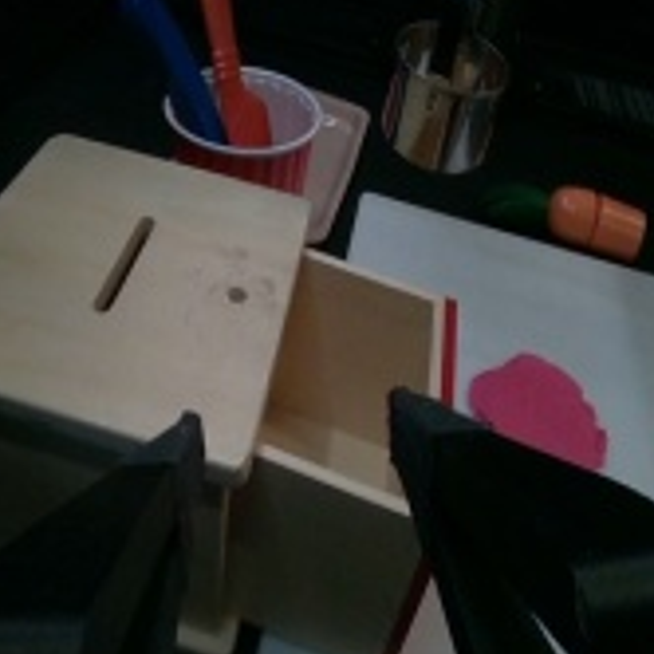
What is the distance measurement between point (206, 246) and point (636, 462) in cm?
29.0

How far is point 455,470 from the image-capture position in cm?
11.0

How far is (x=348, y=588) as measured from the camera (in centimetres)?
25.3

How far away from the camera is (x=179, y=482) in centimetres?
11.8

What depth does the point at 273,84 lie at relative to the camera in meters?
0.417

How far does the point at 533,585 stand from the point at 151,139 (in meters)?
0.533

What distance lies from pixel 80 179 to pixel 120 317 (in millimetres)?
85

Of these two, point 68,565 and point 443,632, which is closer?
point 68,565

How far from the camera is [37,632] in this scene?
2.72 inches

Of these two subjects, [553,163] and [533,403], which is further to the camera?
[553,163]

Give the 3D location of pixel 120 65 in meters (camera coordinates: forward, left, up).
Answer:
(0.642, 0.220, 0.209)

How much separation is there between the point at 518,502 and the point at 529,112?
2.241ft

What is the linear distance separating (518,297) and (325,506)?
301mm

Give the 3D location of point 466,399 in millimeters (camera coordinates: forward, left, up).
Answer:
(402, -90, -35)

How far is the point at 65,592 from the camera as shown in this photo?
2.96 inches

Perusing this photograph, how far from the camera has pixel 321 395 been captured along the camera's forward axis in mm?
345

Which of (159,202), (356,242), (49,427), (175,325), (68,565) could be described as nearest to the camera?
(68,565)

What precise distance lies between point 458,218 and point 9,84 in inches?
16.73

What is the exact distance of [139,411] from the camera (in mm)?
218

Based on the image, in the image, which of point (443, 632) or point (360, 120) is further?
point (360, 120)

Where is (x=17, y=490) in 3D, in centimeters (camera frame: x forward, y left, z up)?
(24.5, 12.8, -5.1)

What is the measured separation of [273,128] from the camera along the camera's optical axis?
16.63 inches

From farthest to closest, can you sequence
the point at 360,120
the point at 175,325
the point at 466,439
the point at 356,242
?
the point at 360,120, the point at 356,242, the point at 175,325, the point at 466,439
